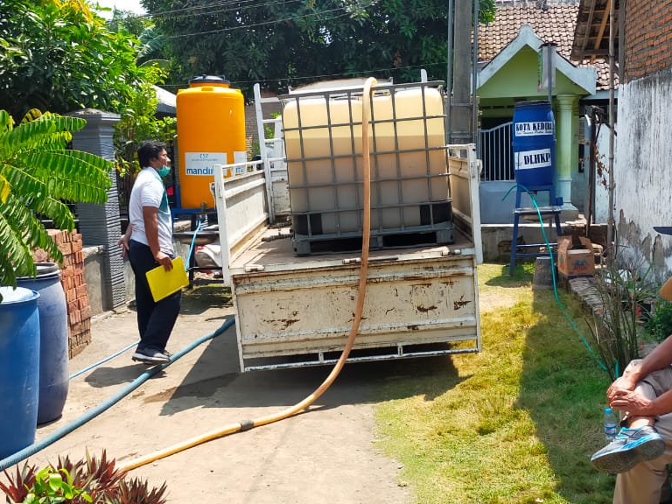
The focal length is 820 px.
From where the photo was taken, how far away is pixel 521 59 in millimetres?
16277

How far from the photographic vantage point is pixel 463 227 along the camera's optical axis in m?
6.99

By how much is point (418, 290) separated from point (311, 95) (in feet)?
5.45

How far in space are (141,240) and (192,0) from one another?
16.7 meters

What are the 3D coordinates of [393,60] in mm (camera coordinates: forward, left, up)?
(21502, -1500, 4994)

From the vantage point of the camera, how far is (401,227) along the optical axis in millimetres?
6451

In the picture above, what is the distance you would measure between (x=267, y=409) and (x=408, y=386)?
3.52 ft

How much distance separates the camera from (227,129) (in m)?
9.86

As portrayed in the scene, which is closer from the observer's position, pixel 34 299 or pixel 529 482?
pixel 529 482

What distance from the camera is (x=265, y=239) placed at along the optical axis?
7.82 m

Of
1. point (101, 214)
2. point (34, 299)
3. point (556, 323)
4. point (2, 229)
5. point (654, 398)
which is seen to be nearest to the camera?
point (2, 229)

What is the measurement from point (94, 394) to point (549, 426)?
3.49 metres

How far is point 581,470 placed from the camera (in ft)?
14.1

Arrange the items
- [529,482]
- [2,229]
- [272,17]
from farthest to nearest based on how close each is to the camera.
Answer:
[272,17] > [529,482] > [2,229]

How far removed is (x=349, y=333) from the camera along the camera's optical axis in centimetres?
599

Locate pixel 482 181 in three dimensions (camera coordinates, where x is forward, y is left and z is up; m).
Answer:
(16.58, -2.96, 1.42)

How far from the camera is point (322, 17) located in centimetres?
2151

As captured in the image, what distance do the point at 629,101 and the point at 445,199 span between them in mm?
3642

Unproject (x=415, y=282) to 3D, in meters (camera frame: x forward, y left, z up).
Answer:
(5.93, -0.57, -0.22)

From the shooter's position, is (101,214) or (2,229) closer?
(2,229)

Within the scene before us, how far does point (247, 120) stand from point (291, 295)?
2208cm

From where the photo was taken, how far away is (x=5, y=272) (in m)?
2.94

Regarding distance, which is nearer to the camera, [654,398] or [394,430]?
[654,398]
